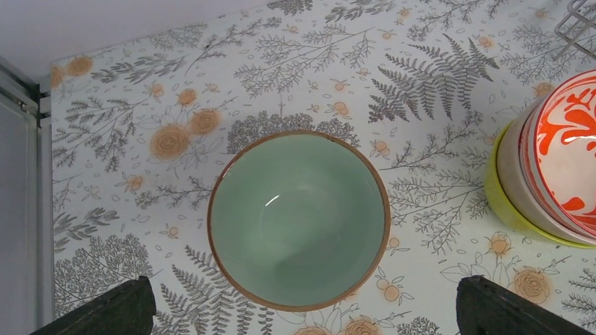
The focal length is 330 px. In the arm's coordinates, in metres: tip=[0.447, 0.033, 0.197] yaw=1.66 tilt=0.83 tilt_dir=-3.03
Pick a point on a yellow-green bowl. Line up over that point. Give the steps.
Yellow-green bowl: pixel (514, 217)
Going straight down, the gripper lands at: (310, 304)
Offset right in the image: about 0.153 m
Offset up in the image: about 0.060 m
Image right, in the arm's axes = (cos(yaw), sin(yaw)) = (cos(1.66), sin(1.66)) = (-0.089, 0.996)
Image up, in the arm's axes = (-sin(yaw), cos(yaw)) = (-0.996, -0.089)
Move = offset right * image right + offset up * image up = 0.153 * (-0.089, 0.996) + 0.060 * (-0.996, -0.089) = (-0.073, 0.147) m
New position = tip + move = (0.447, 0.033) + (-0.073, 0.147) = (0.374, 0.180) m
Distance to move = sqrt((-0.073)^2 + 0.147^2) = 0.164 m
Lined up before the move (within 0.02 m)? 0.164 >= 0.02, so no
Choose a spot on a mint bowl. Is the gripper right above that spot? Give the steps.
Mint bowl: pixel (299, 219)
Going straight down, the gripper lands at: (310, 304)
Offset right in the image: about -0.008 m
Offset up in the image: about 0.063 m
Image right, in the arm's axes = (cos(yaw), sin(yaw)) = (cos(1.66), sin(1.66)) = (-0.089, 0.996)
Image up, in the arm's axes = (-sin(yaw), cos(yaw)) = (-0.996, -0.089)
Move = offset right * image right + offset up * image up = -0.008 * (-0.089, 0.996) + 0.063 * (-0.996, -0.089) = (-0.062, -0.014) m
New position = tip + move = (0.447, 0.033) + (-0.062, -0.014) = (0.385, 0.019) m
Distance to move = sqrt((-0.062)^2 + (-0.014)^2) = 0.064 m
Lined up (within 0.02 m)? 0.064 >= 0.02, so no
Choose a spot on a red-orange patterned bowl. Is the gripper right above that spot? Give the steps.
Red-orange patterned bowl: pixel (576, 149)
Going straight down, the gripper lands at: (310, 304)
Offset right in the image: about 0.208 m
Offset up in the image: about 0.109 m
Image right, in the arm's axes = (cos(yaw), sin(yaw)) = (cos(1.66), sin(1.66)) = (-0.089, 0.996)
Image up, in the arm's axes = (-sin(yaw), cos(yaw)) = (-0.996, -0.089)
Move = offset right * image right + offset up * image up = 0.208 * (-0.089, 0.996) + 0.109 * (-0.996, -0.089) = (-0.127, 0.197) m
New position = tip + move = (0.447, 0.033) + (-0.127, 0.197) = (0.320, 0.230) m
Distance to move = sqrt((-0.127)^2 + 0.197^2) = 0.234 m
Lined up (within 0.02 m)? 0.234 >= 0.02, so no
